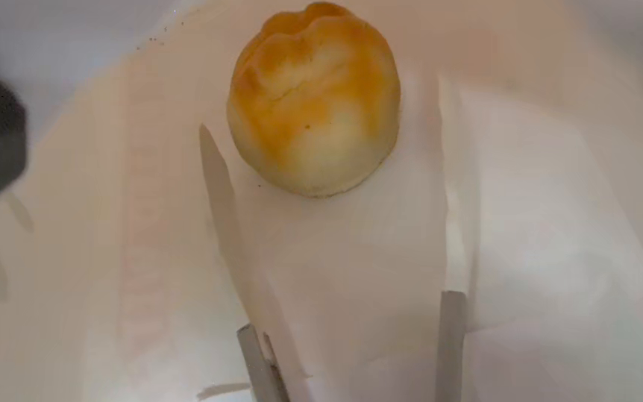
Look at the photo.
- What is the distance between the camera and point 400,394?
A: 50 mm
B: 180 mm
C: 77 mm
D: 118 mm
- B
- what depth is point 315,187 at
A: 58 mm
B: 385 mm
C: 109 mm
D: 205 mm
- D
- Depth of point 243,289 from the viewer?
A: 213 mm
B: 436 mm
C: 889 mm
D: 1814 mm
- A
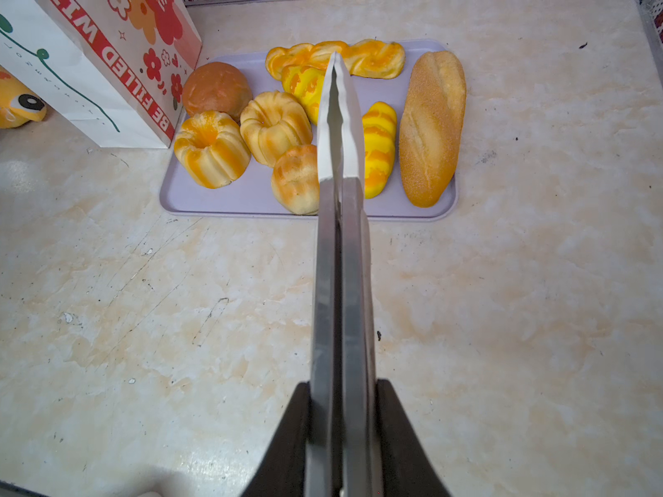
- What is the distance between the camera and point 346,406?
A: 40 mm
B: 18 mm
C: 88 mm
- C
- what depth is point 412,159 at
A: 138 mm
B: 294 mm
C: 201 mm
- B
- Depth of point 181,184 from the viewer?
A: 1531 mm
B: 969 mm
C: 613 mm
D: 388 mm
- D
